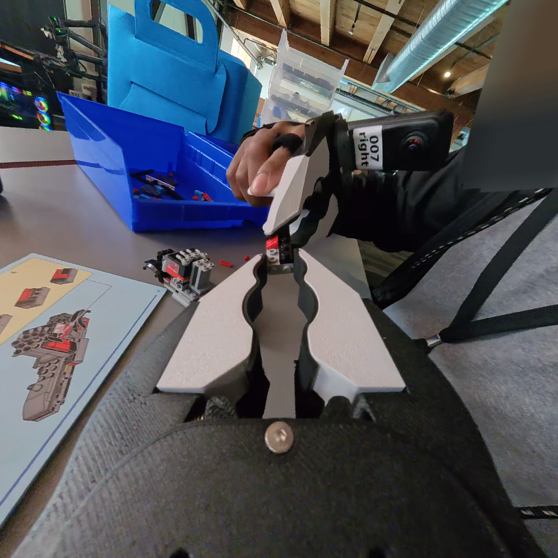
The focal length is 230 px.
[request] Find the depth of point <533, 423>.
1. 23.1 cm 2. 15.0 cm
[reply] 2. 15.0 cm
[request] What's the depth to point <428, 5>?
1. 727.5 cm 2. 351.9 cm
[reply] 2. 351.9 cm
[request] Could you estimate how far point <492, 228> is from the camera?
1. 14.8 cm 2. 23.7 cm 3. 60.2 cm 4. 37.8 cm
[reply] 2. 23.7 cm
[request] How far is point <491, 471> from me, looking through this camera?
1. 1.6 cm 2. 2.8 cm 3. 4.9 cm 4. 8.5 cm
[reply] 3. 4.9 cm
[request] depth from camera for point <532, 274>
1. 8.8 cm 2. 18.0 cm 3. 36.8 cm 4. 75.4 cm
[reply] 2. 18.0 cm
